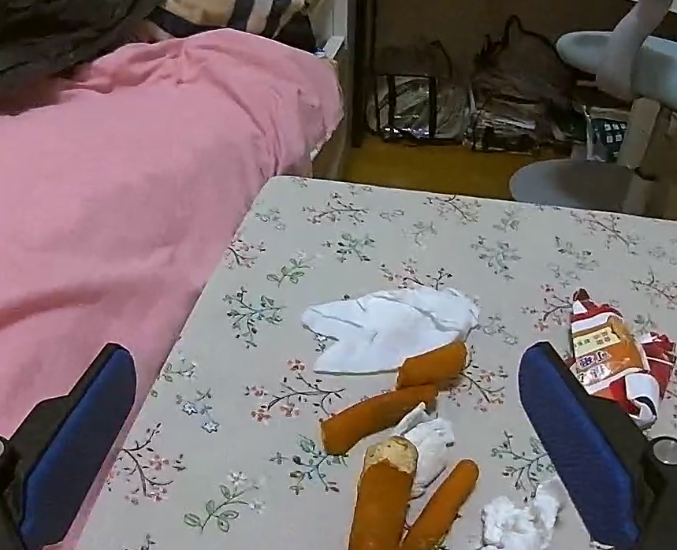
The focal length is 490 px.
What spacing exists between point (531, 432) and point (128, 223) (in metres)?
0.329

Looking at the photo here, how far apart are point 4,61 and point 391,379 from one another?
59.7 centimetres

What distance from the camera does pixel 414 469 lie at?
0.792 feet

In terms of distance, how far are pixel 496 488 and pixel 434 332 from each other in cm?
12.0

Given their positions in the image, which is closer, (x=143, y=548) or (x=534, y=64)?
(x=143, y=548)

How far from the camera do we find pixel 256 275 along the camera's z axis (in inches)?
14.79

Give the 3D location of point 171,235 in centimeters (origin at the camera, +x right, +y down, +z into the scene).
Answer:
(-13.9, -3.1, 38.8)

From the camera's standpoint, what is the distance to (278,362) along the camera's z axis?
1.033ft

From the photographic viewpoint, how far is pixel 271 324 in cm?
34.0

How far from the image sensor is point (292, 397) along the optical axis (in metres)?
0.295

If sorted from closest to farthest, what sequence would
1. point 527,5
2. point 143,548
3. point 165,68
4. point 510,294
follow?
point 143,548, point 510,294, point 165,68, point 527,5

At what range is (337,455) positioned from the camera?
0.266 metres

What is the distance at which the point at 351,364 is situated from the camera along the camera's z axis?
314mm

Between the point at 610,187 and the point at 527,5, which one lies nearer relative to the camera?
the point at 610,187

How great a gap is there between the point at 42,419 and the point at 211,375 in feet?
0.740

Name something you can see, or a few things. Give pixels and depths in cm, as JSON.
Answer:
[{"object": "floral-cloth table", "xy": [250, 490], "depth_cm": 24.5}]

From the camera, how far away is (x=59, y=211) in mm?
331

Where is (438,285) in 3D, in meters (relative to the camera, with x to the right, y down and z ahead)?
(0.078, 0.009, 0.376)
